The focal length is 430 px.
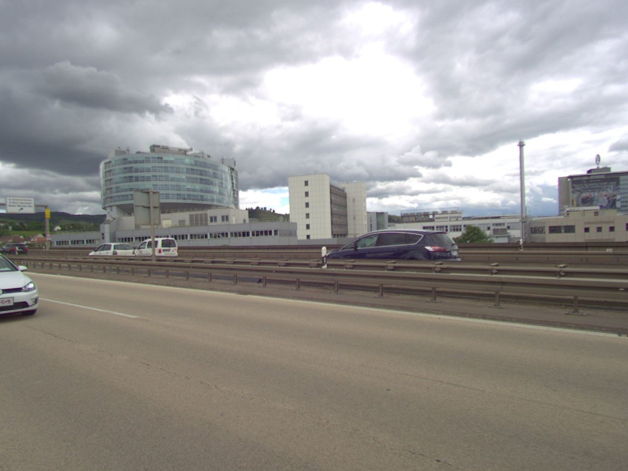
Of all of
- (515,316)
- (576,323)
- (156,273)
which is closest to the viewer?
(576,323)

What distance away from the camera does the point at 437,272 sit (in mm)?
11505

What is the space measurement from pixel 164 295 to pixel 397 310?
21.7ft

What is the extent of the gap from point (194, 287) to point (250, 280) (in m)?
1.87

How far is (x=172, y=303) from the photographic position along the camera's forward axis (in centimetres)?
1012

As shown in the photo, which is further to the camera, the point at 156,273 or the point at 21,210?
the point at 21,210

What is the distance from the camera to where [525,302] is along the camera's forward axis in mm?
9139

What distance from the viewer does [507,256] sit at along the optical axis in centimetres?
1177

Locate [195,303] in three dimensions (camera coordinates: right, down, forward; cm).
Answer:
(-290, 162, 1017)

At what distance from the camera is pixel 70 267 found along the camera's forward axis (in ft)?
72.0

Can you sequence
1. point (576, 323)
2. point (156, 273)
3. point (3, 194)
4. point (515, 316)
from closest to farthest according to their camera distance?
point (576, 323)
point (515, 316)
point (156, 273)
point (3, 194)

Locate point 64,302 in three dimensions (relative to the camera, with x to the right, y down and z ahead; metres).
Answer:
(-6.47, 1.69, 10.53)

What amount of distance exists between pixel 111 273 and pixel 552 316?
687 inches

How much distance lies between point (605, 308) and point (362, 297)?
15.6 ft

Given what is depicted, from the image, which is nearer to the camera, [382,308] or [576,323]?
[576,323]

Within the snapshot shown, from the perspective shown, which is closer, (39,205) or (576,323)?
(576,323)

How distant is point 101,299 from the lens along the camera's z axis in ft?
36.7

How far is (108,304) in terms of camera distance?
10118mm

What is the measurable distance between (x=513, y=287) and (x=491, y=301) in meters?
1.00

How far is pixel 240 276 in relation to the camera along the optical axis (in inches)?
574

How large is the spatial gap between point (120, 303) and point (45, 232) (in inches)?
2503

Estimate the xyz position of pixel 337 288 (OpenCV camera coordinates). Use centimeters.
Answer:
(60, 136, 1134)

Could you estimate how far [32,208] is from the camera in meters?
61.0
